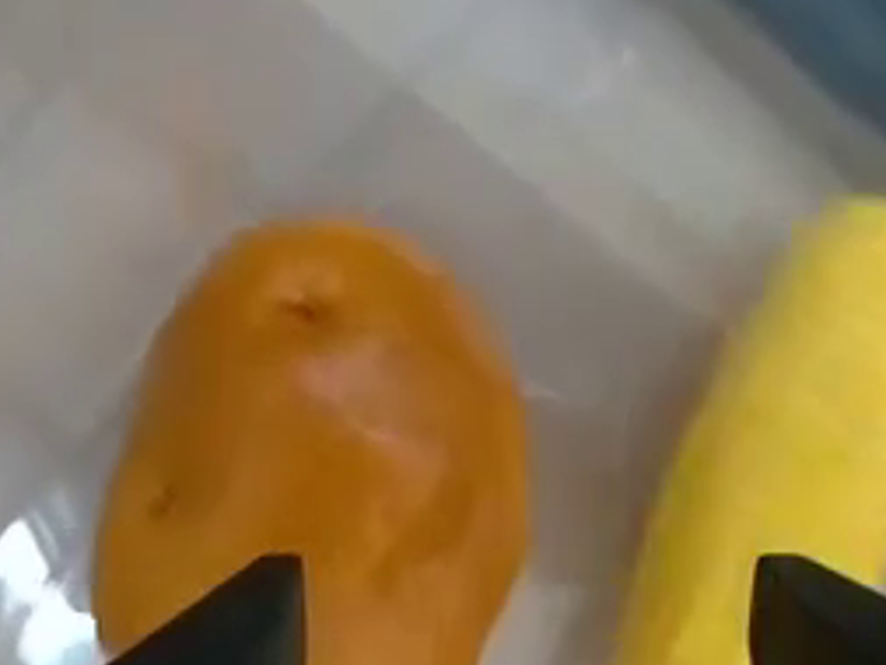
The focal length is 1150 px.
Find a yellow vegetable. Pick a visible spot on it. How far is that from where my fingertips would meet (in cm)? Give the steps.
Where the fingertips would meet: at (561, 618), depth ≈ 10.9 cm
Yellow vegetable: at (824, 425), depth ≈ 18.4 cm
Forward = object depth − fingertip depth = 18.4 − 10.9 = 7.5 cm
Right of the fingertips ≈ 5.0 cm
Down from the fingertips ≈ -1.8 cm
Total distance = √(forward² + right² + down²) = √(7.5² + 5.0² + (-1.8)²) = 9.2 cm
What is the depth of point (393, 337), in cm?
16.3
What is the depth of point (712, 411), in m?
0.193
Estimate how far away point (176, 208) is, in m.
0.209
